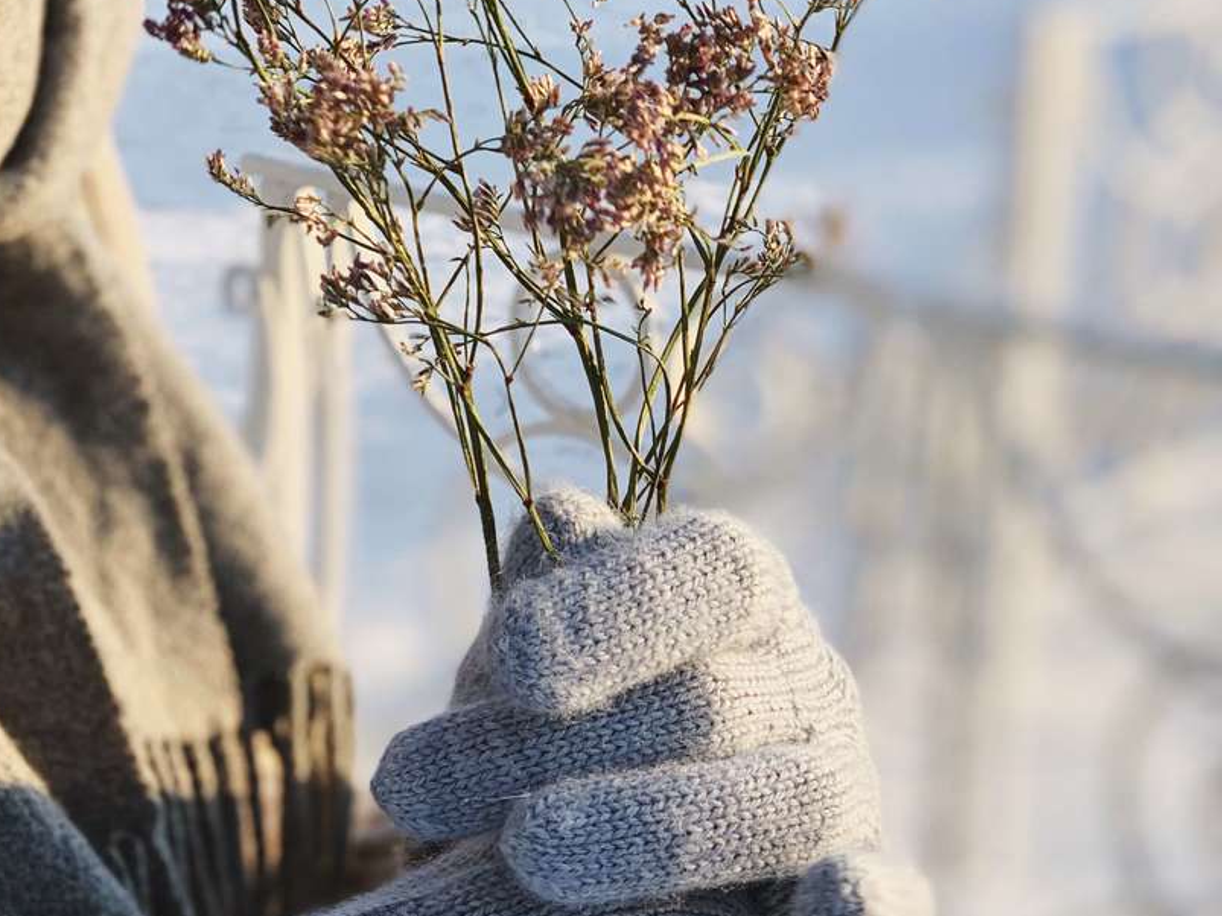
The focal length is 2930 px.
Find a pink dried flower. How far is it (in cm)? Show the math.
Position in the image: (335, 108)
Edge pixels: (265, 107), (408, 113)
Apparent size = √((408 − 265)² + (113 − 107)²) = 143 px
Physical size ≈ 2.2 cm
Depth = focal length × physical size / apparent size = 2930 × 2.2 / 143 = 45.1 cm
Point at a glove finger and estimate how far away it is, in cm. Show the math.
Position in the image: (609, 737)
Edge pixels: (373, 791), (846, 676)
Apparent size = √((846 − 373)² + (791 − 676)²) = 487 px
Physical size ≈ 8.3 cm
Depth = focal length × physical size / apparent size = 2930 × 8.3 / 487 = 49.9 cm
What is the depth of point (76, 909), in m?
0.553
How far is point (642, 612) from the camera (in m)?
0.480
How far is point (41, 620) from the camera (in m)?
0.585
